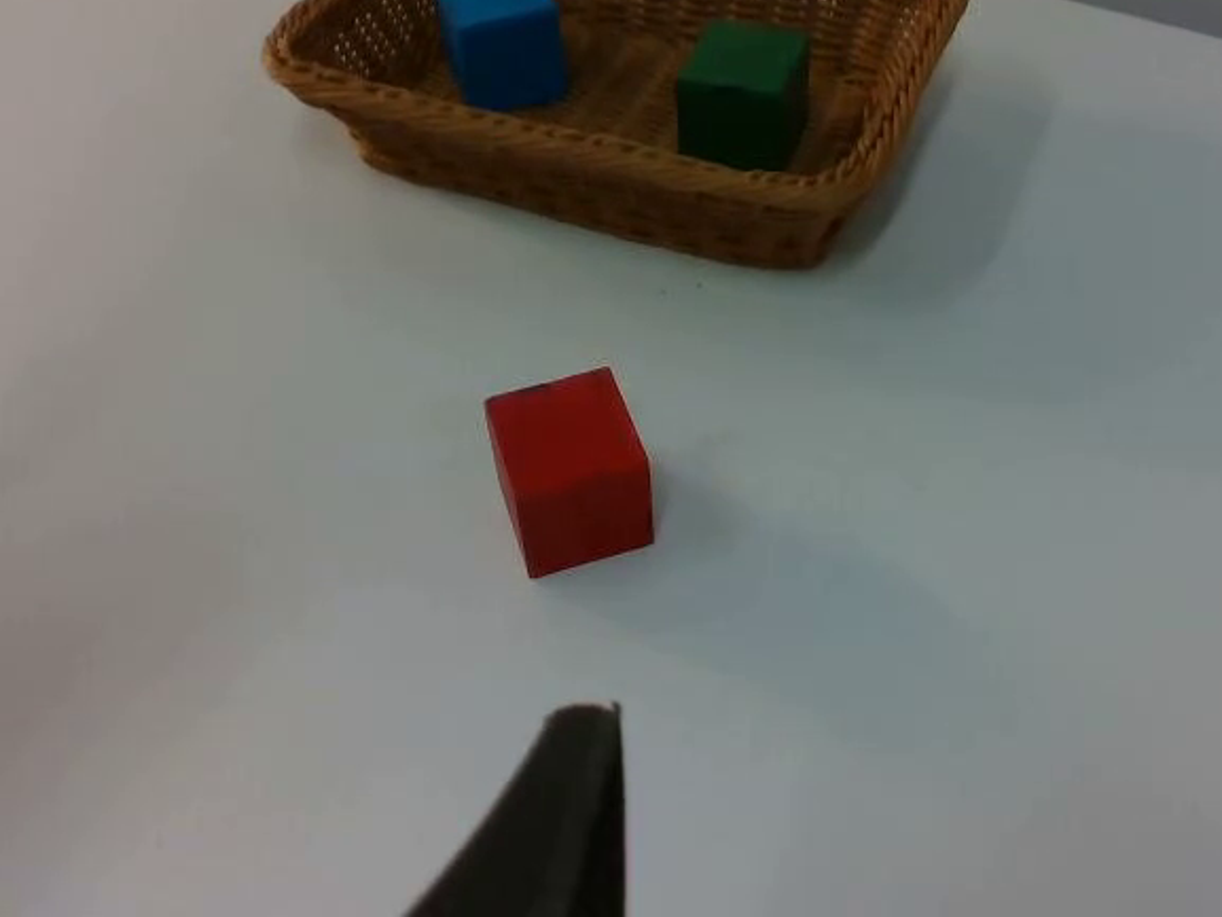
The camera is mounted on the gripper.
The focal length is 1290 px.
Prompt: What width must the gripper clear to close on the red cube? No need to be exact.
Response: The red cube: about 2in.

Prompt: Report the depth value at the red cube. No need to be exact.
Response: That's 17in.

